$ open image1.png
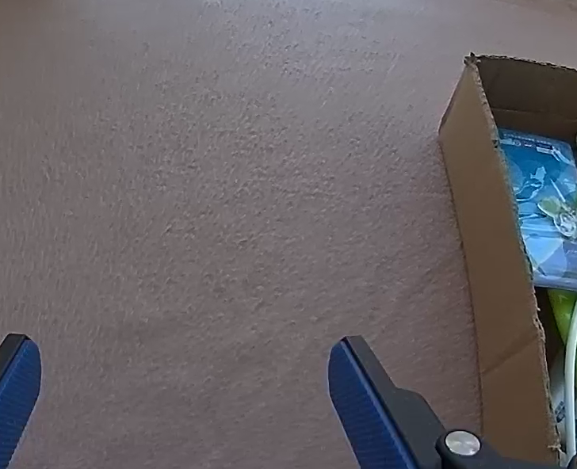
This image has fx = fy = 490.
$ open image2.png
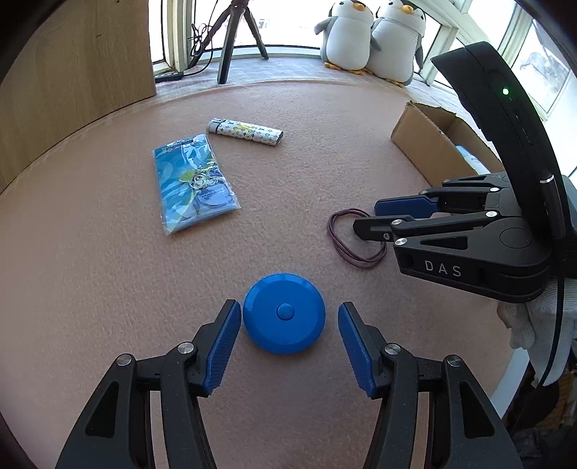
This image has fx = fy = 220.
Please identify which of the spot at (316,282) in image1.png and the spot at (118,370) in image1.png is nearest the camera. I'd say the spot at (118,370) in image1.png.
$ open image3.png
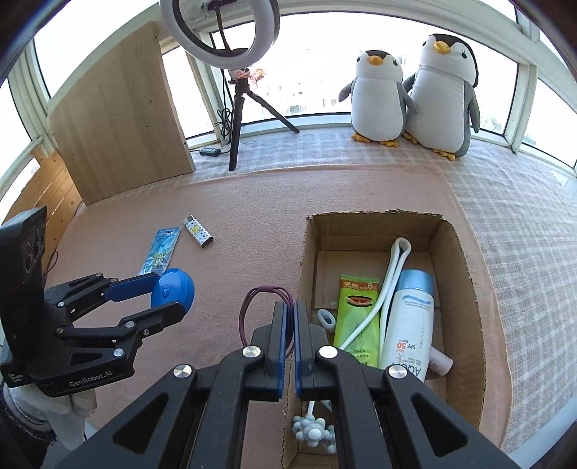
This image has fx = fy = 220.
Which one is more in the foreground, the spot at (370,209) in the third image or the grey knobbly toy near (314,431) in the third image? The grey knobbly toy near (314,431) in the third image.
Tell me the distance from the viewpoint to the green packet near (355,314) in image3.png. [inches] 8.0 in, roughly.
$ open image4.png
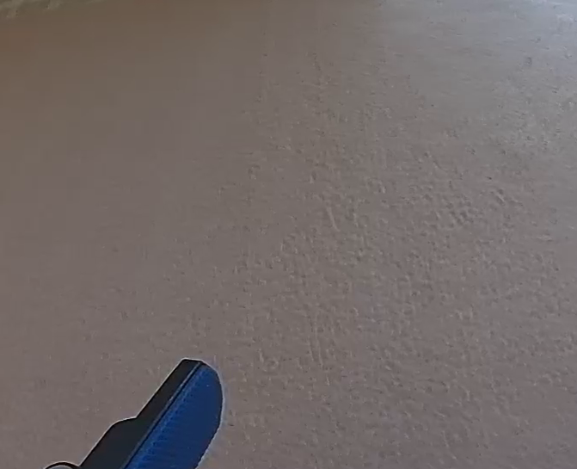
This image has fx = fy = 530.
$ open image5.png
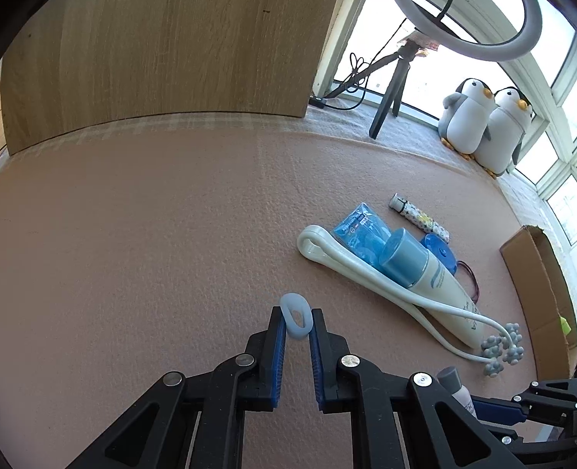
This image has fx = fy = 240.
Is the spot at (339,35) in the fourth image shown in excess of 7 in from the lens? Yep.
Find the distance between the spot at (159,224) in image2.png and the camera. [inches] 6.0 in or so.
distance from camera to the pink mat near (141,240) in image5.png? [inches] That's 6.1 in.
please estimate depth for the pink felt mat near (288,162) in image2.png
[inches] 7.9 in or so.
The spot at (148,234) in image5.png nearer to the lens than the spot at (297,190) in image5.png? Yep.
